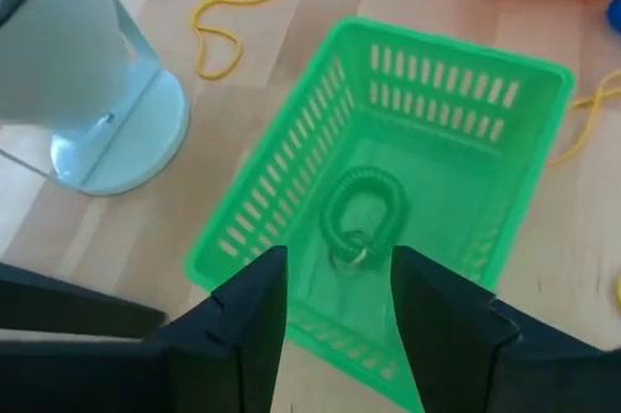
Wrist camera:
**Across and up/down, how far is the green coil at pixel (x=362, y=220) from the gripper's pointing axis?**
2.2 cm to the right, then 3.1 cm down

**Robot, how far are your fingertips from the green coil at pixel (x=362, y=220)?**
10.8 cm

